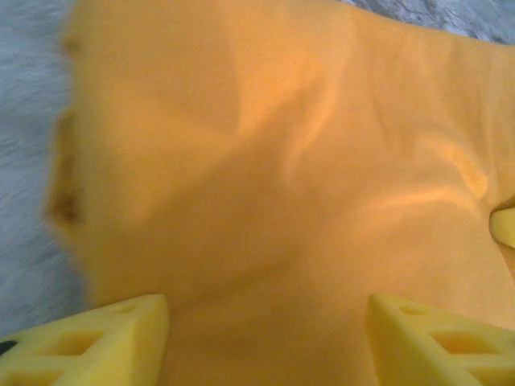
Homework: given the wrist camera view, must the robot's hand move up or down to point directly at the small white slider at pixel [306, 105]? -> no small white slider in view
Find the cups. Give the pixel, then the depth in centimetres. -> cups not visible
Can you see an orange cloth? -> yes
